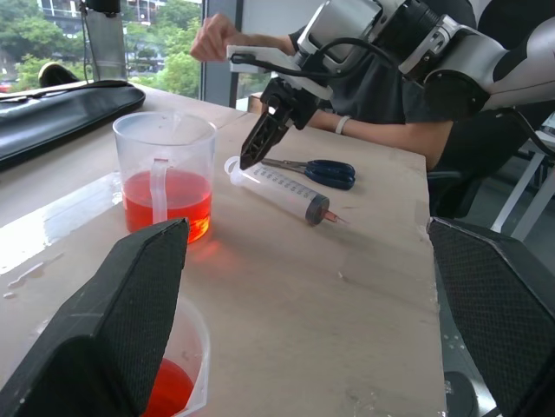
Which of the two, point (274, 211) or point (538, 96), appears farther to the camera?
point (274, 211)

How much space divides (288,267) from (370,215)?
0.514 ft

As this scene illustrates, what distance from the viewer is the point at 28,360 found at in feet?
0.177

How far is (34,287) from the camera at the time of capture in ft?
0.828

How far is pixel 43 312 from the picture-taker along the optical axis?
0.236 meters

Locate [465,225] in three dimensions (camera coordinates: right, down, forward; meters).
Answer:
(0.047, 0.004, 0.089)

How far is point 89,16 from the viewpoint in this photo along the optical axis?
0.601m

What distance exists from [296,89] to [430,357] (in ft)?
0.859

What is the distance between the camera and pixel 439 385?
0.786 feet

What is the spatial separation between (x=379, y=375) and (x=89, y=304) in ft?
0.739

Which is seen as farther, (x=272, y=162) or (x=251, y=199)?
(x=272, y=162)

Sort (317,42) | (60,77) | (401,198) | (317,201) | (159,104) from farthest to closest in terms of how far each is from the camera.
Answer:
(60,77)
(159,104)
(401,198)
(317,201)
(317,42)

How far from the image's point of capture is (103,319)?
0.057 m

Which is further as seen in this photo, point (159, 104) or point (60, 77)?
point (60, 77)

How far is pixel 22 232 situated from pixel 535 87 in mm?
460

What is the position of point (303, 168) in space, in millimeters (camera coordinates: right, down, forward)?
(32, -64, 516)

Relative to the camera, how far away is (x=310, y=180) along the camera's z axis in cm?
49.0

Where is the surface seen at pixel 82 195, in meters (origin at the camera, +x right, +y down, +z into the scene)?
(-0.213, -0.017, 0.366)

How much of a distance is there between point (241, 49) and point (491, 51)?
0.733 ft

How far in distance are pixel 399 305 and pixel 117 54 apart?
685mm

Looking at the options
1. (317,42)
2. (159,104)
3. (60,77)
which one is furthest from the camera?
(60,77)

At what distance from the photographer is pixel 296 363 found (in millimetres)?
232

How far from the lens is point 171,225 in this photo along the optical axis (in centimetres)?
8.8
